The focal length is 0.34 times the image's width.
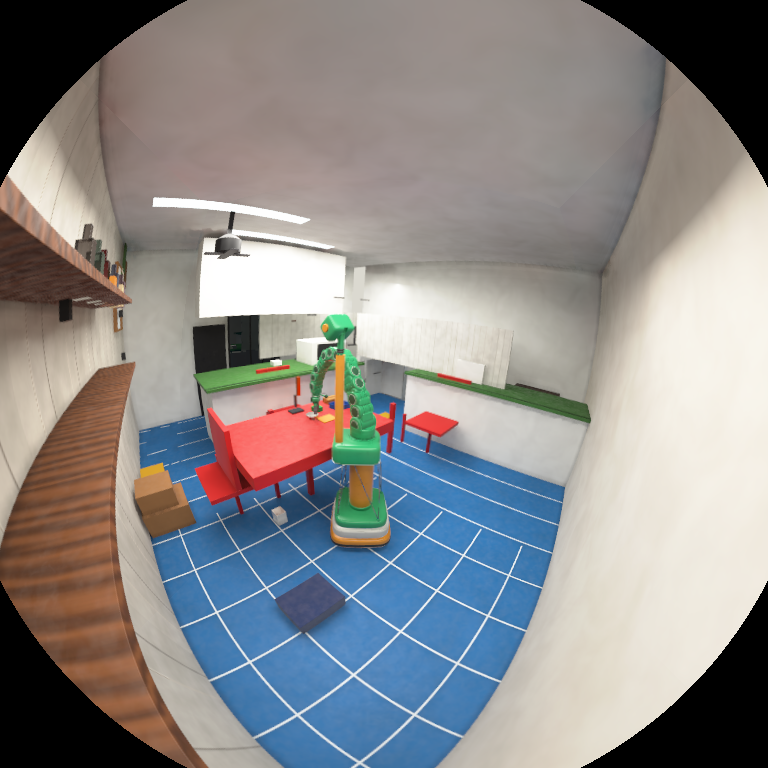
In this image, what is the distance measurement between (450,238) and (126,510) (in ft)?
13.016

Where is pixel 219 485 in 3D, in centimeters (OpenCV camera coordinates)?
(-120.7, 74.5, 154.4)

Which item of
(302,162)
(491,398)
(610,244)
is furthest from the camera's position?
(491,398)

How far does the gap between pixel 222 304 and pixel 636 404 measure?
3764 millimetres

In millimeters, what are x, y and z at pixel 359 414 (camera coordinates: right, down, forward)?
(-152, 189, 1598)

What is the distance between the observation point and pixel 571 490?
6.344ft

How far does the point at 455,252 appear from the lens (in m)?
3.326

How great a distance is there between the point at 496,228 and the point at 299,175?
186.3 cm

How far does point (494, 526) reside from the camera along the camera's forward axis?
192.1cm

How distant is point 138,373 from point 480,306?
5325mm

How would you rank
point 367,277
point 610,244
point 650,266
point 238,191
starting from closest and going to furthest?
point 650,266 → point 238,191 → point 610,244 → point 367,277

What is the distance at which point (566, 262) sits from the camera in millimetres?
2536

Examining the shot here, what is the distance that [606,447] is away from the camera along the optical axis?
1.243 meters

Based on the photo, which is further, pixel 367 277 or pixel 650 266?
pixel 367 277

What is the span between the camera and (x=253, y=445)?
1.627m

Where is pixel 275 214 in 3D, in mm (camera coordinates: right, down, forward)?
(-1064, -1661, 2020)

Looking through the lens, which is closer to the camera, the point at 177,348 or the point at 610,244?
the point at 610,244

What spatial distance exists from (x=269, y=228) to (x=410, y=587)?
145.11 inches

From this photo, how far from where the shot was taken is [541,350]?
3.274 metres

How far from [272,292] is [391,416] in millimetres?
2211

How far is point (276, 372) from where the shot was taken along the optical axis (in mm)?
3044

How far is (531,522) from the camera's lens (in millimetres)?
1914

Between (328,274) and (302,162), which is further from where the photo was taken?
(328,274)
